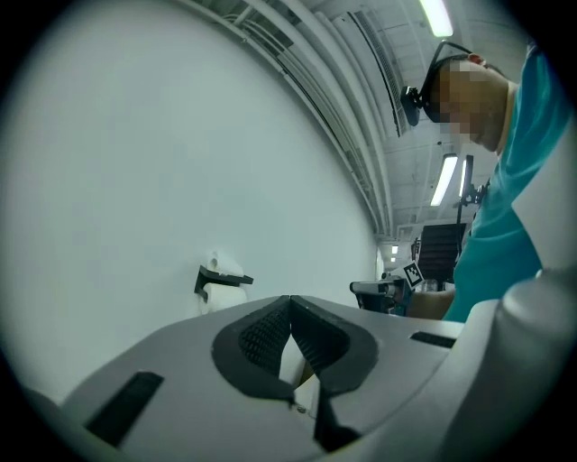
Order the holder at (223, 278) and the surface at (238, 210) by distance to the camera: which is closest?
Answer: holder at (223, 278)
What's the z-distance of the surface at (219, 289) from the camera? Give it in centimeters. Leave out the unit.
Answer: 35.3
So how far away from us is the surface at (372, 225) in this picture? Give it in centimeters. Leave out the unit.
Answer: 320.1
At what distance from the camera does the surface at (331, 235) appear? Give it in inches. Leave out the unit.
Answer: 47.7
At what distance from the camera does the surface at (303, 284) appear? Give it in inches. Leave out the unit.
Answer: 33.1
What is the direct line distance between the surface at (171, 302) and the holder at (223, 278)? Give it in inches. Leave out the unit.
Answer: 7.5
